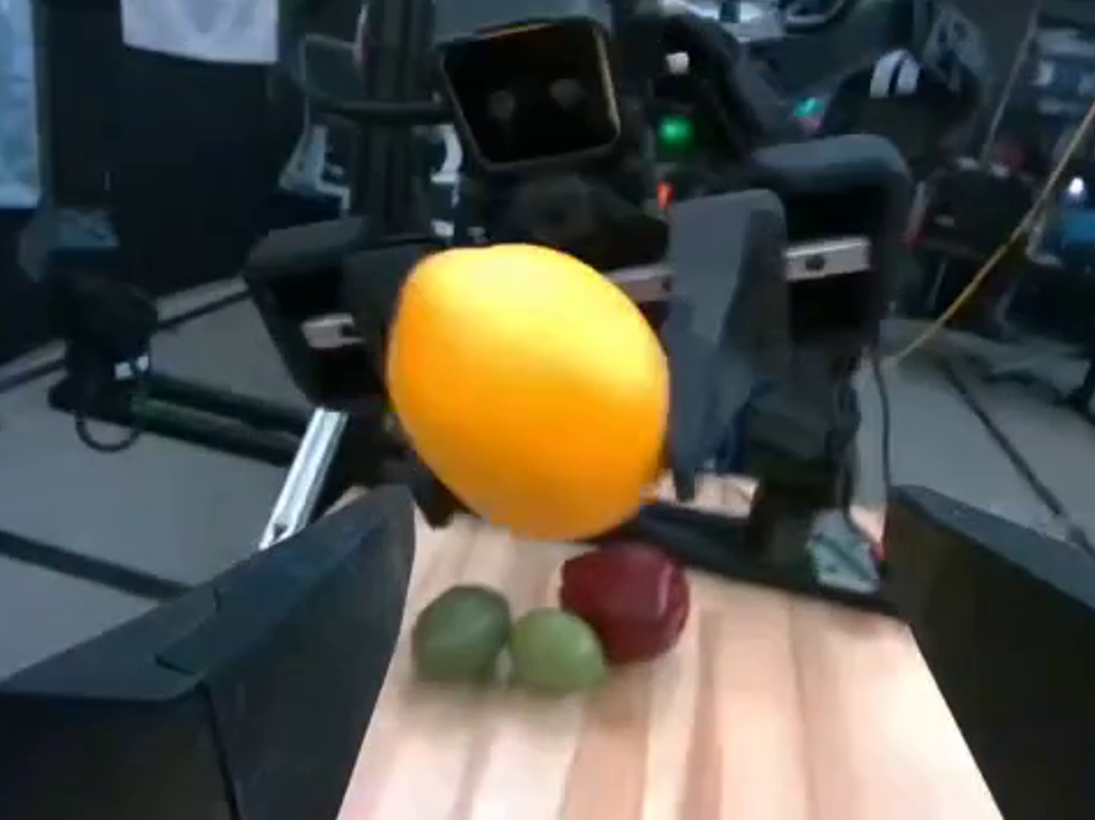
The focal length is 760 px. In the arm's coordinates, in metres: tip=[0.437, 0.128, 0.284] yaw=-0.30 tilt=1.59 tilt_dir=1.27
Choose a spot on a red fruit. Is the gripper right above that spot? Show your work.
Red fruit: pixel (626, 589)
Spot straight below the gripper: below the image
Gap right in the image: about 0.048 m
Gap up in the image: about 0.312 m
Image right, in the arm's axes = (cos(yaw), sin(yaw)) = (cos(-0.30), sin(-0.30)) = (0.955, -0.296)
Image up, in the arm's axes = (-sin(yaw), cos(yaw)) = (0.296, 0.955)
Move = gap right * image right + gap up * image up = 0.048 * (0.955, -0.296) + 0.312 * (0.296, 0.955) = (0.138, 0.284) m
Goal = tip + move = (0.437, 0.128) + (0.138, 0.284) = (0.575, 0.412) m
Distance to move = sqrt(0.138^2 + 0.284^2) = 0.316 m
Lined up (within 0.02 m)? 0.316 >= 0.02, so no
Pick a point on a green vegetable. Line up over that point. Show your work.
Green vegetable: pixel (459, 633)
Spot straight below the gripper: below the image
Gap right in the image: about -0.049 m
Gap up in the image: about 0.270 m
Image right, in the arm's axes = (cos(yaw), sin(yaw)) = (cos(-0.30), sin(-0.30)) = (0.955, -0.296)
Image up, in the arm's axes = (-sin(yaw), cos(yaw)) = (0.296, 0.955)
Move = gap right * image right + gap up * image up = -0.049 * (0.955, -0.296) + 0.270 * (0.296, 0.955) = (0.033, 0.272) m
Goal = tip + move = (0.437, 0.128) + (0.033, 0.272) = (0.470, 0.400) m
Distance to move = sqrt(0.033^2 + 0.272^2) = 0.274 m
Already lined up (within 0.02 m)? 0.274 >= 0.02, so no
